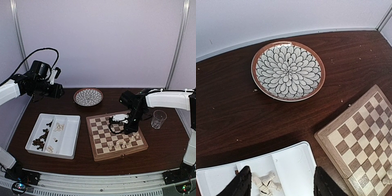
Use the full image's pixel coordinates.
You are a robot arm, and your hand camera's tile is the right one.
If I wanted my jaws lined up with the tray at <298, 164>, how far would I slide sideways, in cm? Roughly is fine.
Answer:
4cm right
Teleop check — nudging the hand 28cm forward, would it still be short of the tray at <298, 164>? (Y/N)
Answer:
N
